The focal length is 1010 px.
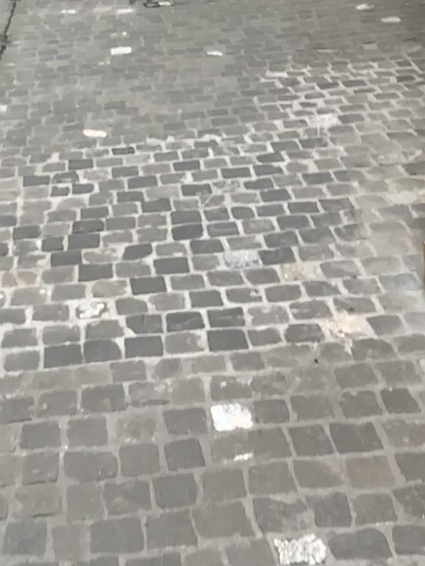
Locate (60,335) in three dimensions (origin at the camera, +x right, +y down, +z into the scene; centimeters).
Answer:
(-41, 14, 274)

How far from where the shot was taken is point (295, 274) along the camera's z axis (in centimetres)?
299

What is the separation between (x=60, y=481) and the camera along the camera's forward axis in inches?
88.5

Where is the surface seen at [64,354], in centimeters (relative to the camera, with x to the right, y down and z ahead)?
(-39, 19, 267)

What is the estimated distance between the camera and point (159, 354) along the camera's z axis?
266cm

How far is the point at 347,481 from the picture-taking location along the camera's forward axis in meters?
2.23

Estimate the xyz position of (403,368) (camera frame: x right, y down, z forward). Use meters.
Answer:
(0.47, 0.21, 2.57)

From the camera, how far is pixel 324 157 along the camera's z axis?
373 cm

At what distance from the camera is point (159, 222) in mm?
3301

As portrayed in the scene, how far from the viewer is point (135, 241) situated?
10.5 feet

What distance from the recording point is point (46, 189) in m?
3.55

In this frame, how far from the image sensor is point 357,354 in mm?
2627
